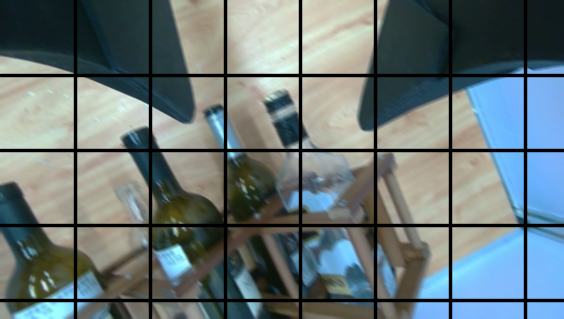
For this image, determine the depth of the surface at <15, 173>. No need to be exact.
423mm
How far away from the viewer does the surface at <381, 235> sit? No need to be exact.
324mm
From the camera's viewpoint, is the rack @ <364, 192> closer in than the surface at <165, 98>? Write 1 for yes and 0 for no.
0
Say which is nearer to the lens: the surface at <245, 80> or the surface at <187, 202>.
the surface at <187, 202>
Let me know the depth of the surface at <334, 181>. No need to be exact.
287mm
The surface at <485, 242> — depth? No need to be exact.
514mm
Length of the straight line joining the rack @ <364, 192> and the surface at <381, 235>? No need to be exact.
104mm
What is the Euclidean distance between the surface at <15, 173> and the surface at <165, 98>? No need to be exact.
470mm
